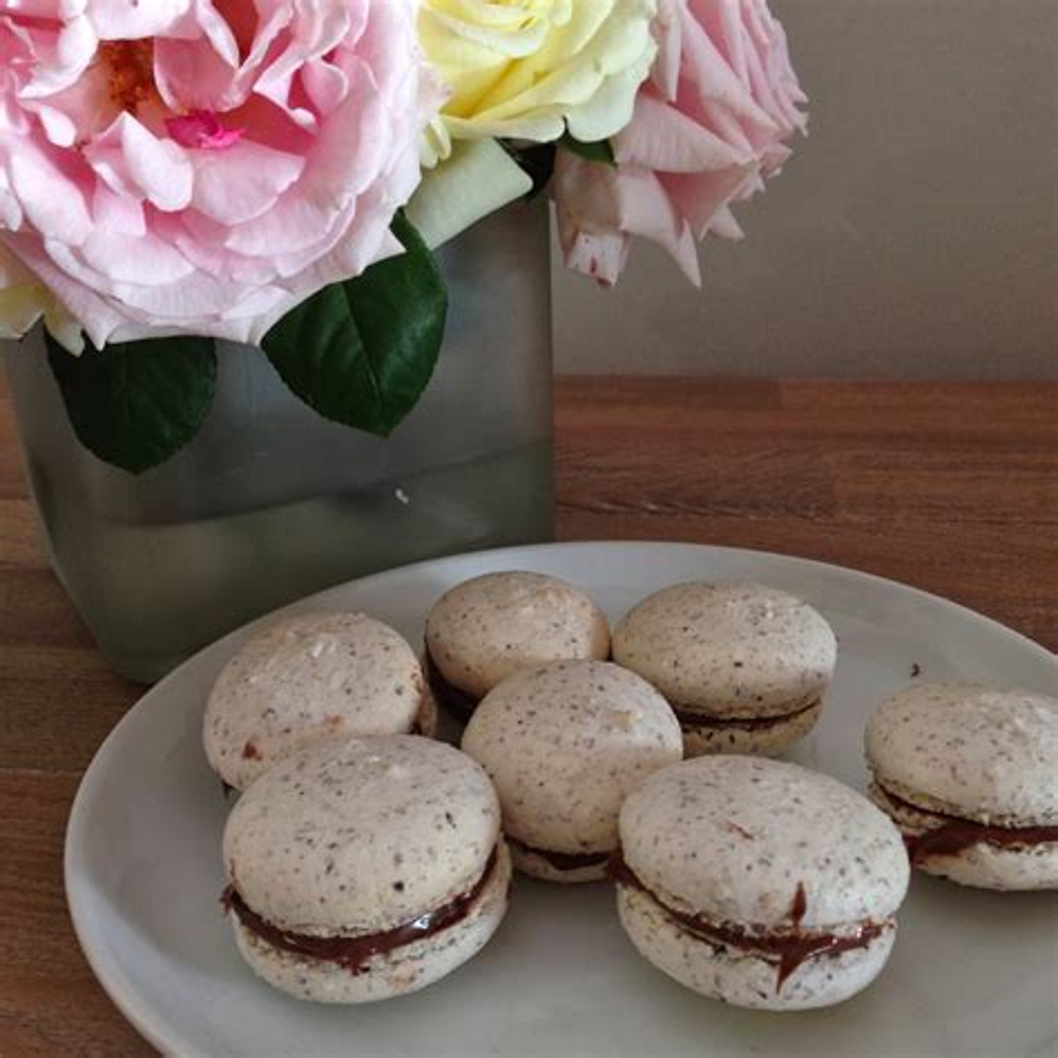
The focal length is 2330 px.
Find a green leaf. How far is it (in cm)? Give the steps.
Location: (367, 340)
Endpoints: (311, 405), (434, 262)
Size in pixels = sqrt((434 - 311)^2 + (405 - 262)^2) = 189 px
Actual size ≈ 3.5 cm
Distance = focal length * actual size / size in pixels = 2330 * 3.5 / 189 = 43.1 cm
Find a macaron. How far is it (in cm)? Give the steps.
Location: (760, 882)
Endpoints: (621, 835), (896, 929)
Size in pixels = sqrt((896 - 621)^2 + (929 - 835)^2) = 291 px
Actual size ≈ 4.8 cm
Distance = focal length * actual size / size in pixels = 2330 * 4.8 / 291 = 38.4 cm
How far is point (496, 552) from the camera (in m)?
0.511
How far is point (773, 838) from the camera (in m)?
0.387
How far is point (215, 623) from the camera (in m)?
0.489
